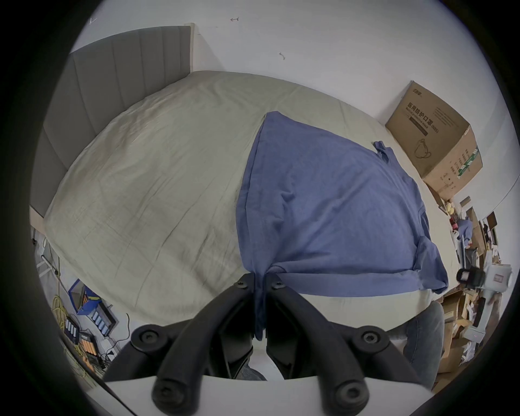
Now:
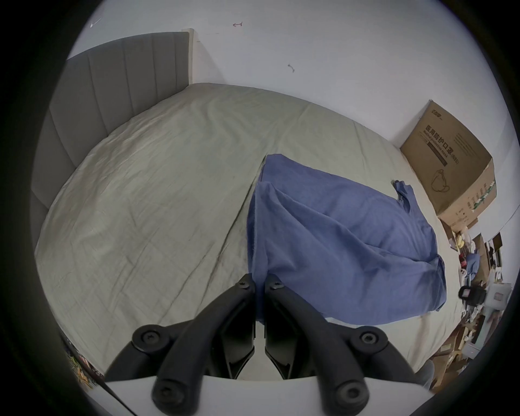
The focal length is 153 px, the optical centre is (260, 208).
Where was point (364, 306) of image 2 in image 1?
[353, 211]
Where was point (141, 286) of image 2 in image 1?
[173, 189]
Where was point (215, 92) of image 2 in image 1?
[216, 77]
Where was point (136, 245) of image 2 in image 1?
[170, 164]
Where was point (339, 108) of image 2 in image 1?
[326, 90]
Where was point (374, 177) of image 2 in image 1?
[354, 136]
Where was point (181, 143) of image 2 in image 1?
[198, 108]
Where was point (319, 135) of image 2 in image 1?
[306, 106]
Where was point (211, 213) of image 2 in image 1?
[229, 143]
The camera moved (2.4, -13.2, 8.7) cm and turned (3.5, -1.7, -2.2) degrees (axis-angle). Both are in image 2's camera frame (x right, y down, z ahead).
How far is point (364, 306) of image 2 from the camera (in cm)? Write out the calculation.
Match in image 1: (353, 211)
Lens distortion: too large to triangulate
Estimated depth ≈ 18.2 cm
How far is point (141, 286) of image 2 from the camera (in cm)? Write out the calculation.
Match in image 1: (173, 189)
Lens distortion: too large to triangulate
Estimated depth ≈ 15.2 cm
